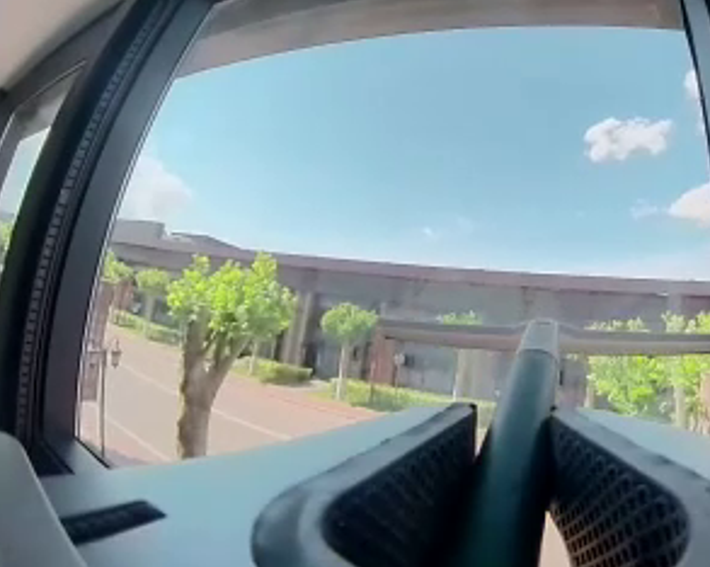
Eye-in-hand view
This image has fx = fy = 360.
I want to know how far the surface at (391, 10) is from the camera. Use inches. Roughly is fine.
Around 15 in.

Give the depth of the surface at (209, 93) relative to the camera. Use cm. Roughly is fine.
Its depth is about 52 cm.

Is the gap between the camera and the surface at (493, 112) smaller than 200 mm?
no

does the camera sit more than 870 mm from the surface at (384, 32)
no

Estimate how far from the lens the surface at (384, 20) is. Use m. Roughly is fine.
Maybe 0.38 m.

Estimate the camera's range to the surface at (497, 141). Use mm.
Somewhere near 296 mm.

